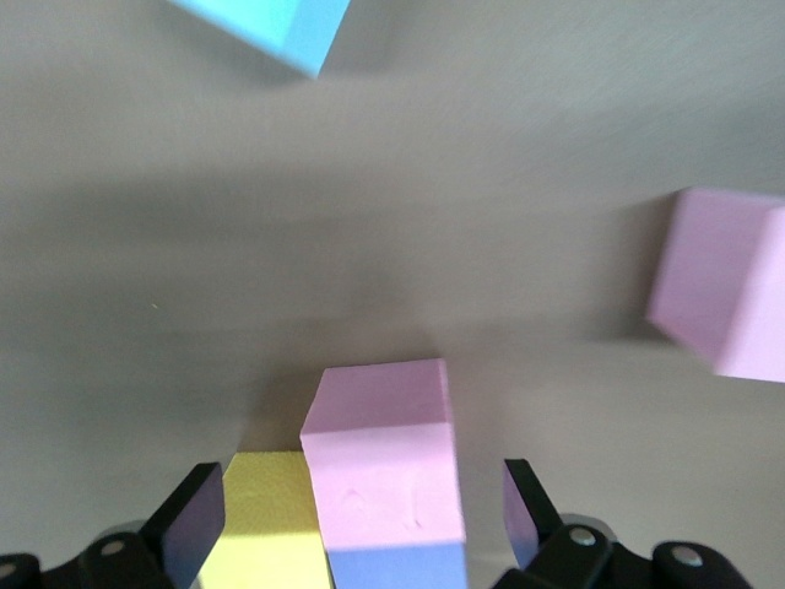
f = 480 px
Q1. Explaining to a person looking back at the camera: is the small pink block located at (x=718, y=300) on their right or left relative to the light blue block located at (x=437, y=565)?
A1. left

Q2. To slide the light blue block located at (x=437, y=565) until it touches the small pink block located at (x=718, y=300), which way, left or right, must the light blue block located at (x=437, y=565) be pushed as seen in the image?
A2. right

